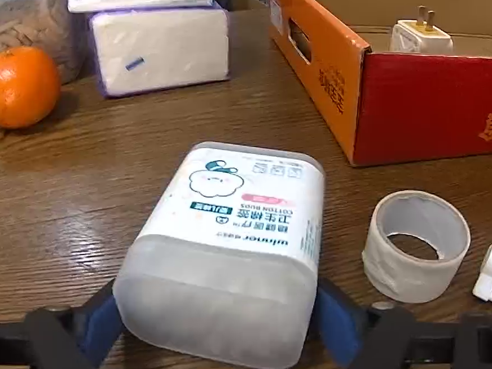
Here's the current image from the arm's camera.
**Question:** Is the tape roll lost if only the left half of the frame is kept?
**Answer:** Yes.

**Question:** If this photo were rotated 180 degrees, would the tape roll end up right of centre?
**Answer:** No.

